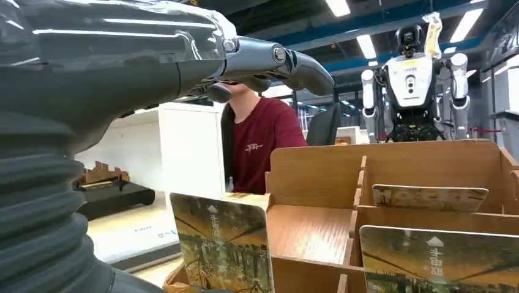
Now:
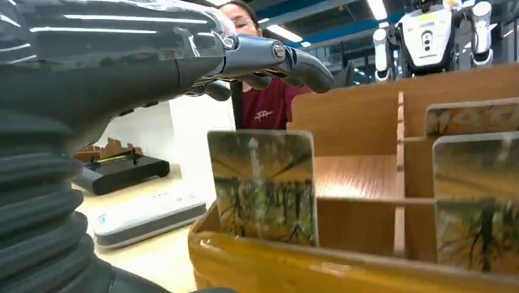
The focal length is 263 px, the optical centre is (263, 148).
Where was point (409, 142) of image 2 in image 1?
[362, 209]
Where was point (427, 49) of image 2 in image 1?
[410, 91]
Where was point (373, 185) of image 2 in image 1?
[336, 240]
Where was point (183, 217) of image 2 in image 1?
[164, 253]
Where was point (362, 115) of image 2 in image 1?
[331, 172]
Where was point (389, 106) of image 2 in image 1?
[356, 166]
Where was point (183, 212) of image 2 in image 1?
[163, 249]
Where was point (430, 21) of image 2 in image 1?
[413, 67]
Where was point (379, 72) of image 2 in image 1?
[366, 110]
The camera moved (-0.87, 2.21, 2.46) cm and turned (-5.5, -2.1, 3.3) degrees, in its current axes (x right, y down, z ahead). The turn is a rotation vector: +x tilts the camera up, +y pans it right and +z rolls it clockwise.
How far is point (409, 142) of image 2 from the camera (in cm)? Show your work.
In image 1: (362, 209)
Lens distortion: small
Corrected for the turn = (362, 209) rotated by (5.5, 2.1, -3.3) degrees = (374, 178)
Parallax in y = 178 − 142 = 36 px
Pixels from centre = 178 − 148 = 30 px
Depth = (focal length × move down − pixels from centre × move ahead) ÷ parallax = (263 × 2.21 − 30 × 2.46) ÷ 36 = (581.23 − 73.8) ÷ 36 = 507.43 ÷ 36 = 14.1 cm
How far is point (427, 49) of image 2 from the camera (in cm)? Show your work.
In image 1: (410, 91)
Lens distortion: small
Corrected for the turn = (410, 91) rotated by (5.5, 2.1, -3.3) degrees = (423, 53)
Parallax in x = 423 − 427 = -4 px, too small to triangulate
Depth by eye ≈ 145.6 cm
